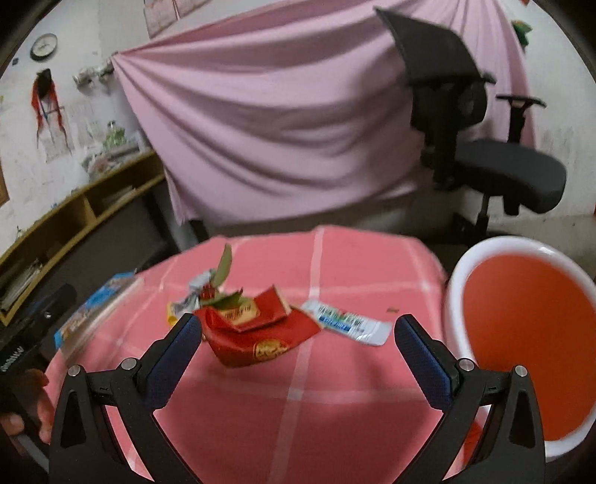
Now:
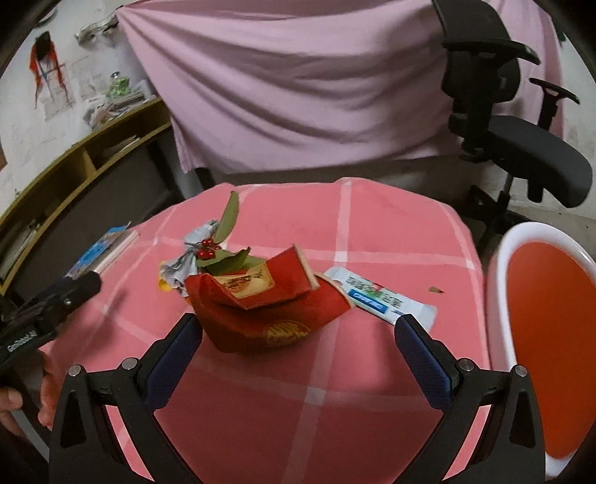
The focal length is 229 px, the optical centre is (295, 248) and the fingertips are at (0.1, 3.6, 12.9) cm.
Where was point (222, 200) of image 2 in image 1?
[217, 252]
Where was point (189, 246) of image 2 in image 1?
[192, 289]
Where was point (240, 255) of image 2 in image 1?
[235, 295]
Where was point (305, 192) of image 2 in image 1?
[285, 242]
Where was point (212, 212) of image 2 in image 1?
[209, 262]
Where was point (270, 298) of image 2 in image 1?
[257, 323]
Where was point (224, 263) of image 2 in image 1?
[222, 302]
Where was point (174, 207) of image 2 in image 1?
[175, 258]
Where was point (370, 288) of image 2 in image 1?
[337, 313]
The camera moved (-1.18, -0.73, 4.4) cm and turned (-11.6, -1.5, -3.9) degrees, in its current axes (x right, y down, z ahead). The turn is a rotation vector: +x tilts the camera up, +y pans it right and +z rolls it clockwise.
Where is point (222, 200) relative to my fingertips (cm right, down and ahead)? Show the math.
Same point in image 1: (217, 252)
Lens distortion: small
Corrected for the turn = (217, 252) rotated by (11.6, 1.5, 3.9) degrees = (224, 200)
Disparity in x = 224 - 222 = 2 px, too small to triangulate
Estimated depth: about 24.7 cm
Right of the camera: about -8.4 cm
Down from the camera: about -5.4 cm
Offset = (right, down, depth) - fingertips = (-8.4, -5.4, 24.7) - (0.1, 3.6, 12.9) = (-8.5, -9.0, 11.8) cm
Between the fingers? no
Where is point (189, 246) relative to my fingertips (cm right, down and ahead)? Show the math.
Same point in image 1: (192, 289)
Lens distortion: too large to triangulate
Estimated depth: about 18.0 cm
Right of the camera: about -9.1 cm
Down from the camera: about -0.1 cm
Offset = (right, down, depth) - fingertips = (-9.1, -0.1, 18.0) - (0.1, 3.6, 12.9) = (-9.2, -3.7, 5.1) cm
Between the fingers? no
